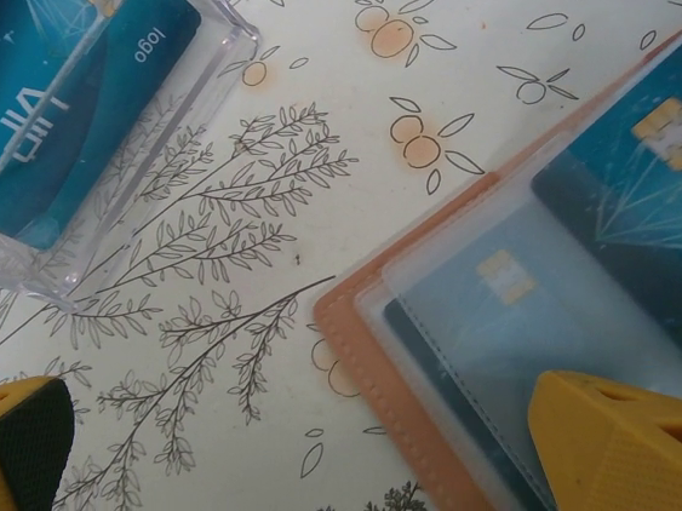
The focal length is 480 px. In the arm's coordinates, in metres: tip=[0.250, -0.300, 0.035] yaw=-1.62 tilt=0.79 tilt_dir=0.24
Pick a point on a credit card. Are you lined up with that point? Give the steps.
Credit card: at (12, 15)
Going straight down, the gripper lands at: (330, 392)
Gap right in the image ≈ -0.071 m
Gap up in the image ≈ 0.094 m
Image right, in the arm's axes = (cos(yaw), sin(yaw)) = (cos(-1.62), sin(-1.62)) = (-0.049, -0.999)
Image up, in the arm's axes = (-sin(yaw), cos(yaw)) = (0.999, -0.049)
Move = gap right * image right + gap up * image up = -0.071 * (-0.049, -0.999) + 0.094 * (0.999, -0.049) = (0.097, 0.066) m
Target = tip + move = (0.250, -0.300) + (0.097, 0.066) = (0.347, -0.234) m
Distance to move = sqrt(0.097^2 + 0.066^2) = 0.117 m
Lined up (within 0.02 m)? 0.117 >= 0.02, so no
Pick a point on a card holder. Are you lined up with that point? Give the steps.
Card holder: at (489, 298)
Going straight down, the gripper lands at: (330, 392)
Gap right in the image ≈ 0.039 m
Gap up in the image ≈ 0.020 m
Image right, in the arm's axes = (cos(yaw), sin(yaw)) = (cos(-1.62), sin(-1.62)) = (-0.049, -0.999)
Image up, in the arm's axes = (-sin(yaw), cos(yaw)) = (0.999, -0.049)
Move = gap right * image right + gap up * image up = 0.039 * (-0.049, -0.999) + 0.020 * (0.999, -0.049) = (0.018, -0.040) m
Target = tip + move = (0.250, -0.300) + (0.018, -0.040) = (0.268, -0.340) m
Distance to move = sqrt(0.018^2 + (-0.040)^2) = 0.044 m
Lined up (within 0.02 m)? 0.044 >= 0.02, so no
